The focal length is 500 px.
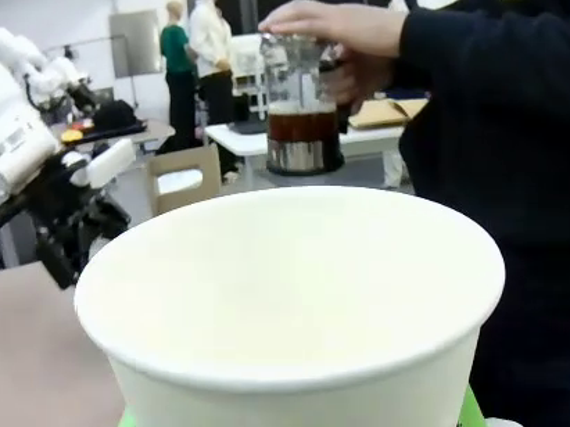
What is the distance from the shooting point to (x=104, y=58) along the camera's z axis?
5.86 meters

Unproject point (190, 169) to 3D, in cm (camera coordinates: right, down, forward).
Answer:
(-13.1, -6.2, 69.6)

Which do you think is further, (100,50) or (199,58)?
(100,50)

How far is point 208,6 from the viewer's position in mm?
4039

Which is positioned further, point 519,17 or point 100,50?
point 100,50

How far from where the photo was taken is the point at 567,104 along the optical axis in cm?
34.2

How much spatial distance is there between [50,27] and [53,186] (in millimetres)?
6095

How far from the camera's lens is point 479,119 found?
45.8cm

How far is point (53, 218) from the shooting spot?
0.53 meters

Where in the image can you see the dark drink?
[301,129]

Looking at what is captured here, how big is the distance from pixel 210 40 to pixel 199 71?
1.099ft

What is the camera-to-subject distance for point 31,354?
0.62m

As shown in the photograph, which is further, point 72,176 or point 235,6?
point 235,6

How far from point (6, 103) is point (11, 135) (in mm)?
41

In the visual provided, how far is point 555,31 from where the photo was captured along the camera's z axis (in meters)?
0.34

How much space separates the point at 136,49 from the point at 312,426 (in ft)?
21.24

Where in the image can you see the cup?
(296, 336)

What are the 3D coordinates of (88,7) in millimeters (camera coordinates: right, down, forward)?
(-2414, -2591, 5616)

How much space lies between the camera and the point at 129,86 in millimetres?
5996
